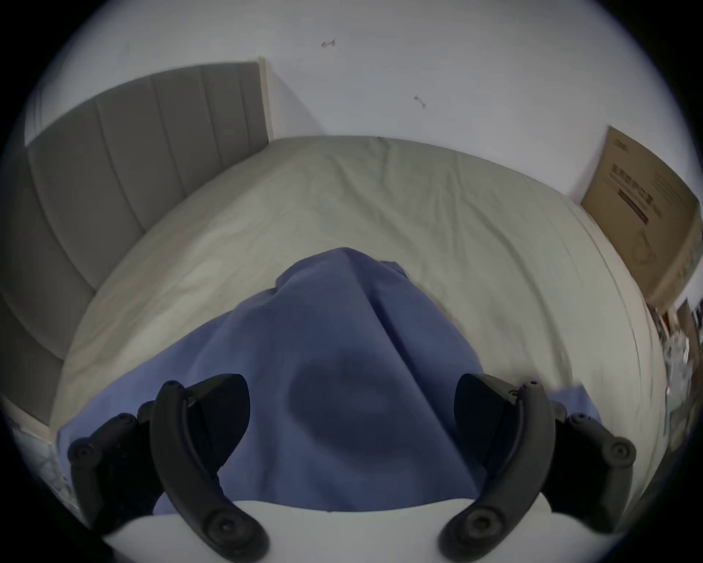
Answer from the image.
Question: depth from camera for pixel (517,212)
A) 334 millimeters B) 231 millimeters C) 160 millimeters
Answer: A)

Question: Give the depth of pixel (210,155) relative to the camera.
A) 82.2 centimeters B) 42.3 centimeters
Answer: B)

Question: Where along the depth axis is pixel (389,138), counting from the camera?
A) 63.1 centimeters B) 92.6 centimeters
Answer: A)

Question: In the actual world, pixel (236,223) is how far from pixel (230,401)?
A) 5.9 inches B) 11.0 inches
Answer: B)

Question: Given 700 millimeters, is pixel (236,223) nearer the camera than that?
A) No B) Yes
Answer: B)

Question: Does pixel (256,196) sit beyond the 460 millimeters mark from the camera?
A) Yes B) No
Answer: B)

